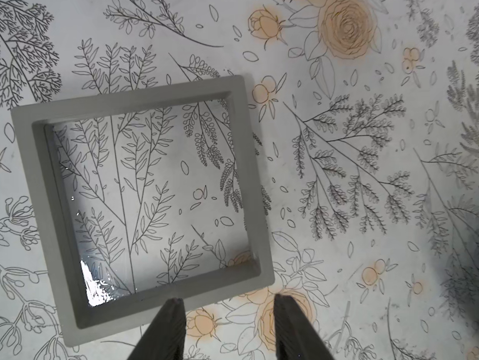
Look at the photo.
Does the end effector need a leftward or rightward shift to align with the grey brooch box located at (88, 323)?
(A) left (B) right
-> (A)
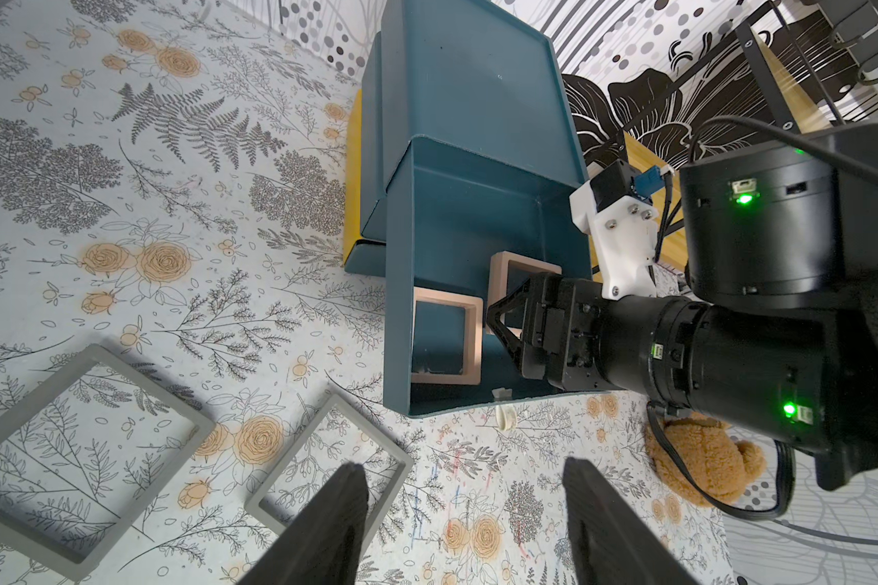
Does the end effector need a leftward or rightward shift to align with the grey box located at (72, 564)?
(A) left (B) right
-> (A)
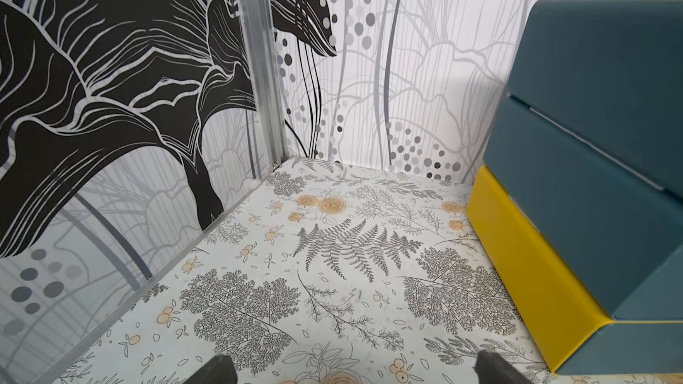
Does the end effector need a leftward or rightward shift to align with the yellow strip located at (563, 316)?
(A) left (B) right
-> (B)
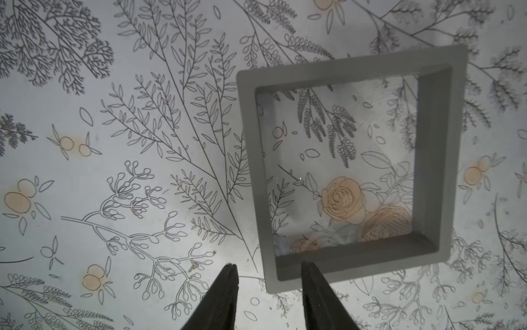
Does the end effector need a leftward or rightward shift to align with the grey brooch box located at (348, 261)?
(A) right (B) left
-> (A)
